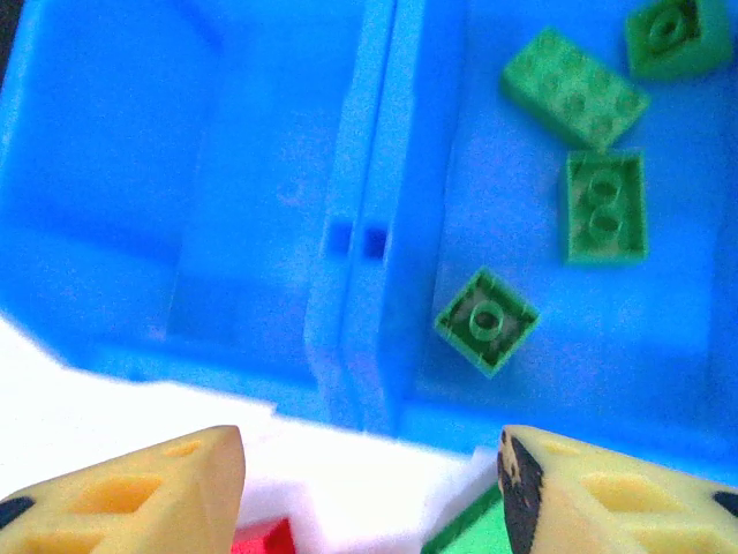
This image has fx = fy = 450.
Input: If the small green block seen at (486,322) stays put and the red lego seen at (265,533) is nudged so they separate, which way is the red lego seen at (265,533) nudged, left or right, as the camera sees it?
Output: Left
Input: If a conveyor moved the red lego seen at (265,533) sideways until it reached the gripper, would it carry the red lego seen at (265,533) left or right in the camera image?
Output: Right
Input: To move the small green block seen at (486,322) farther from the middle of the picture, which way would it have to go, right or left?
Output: Right
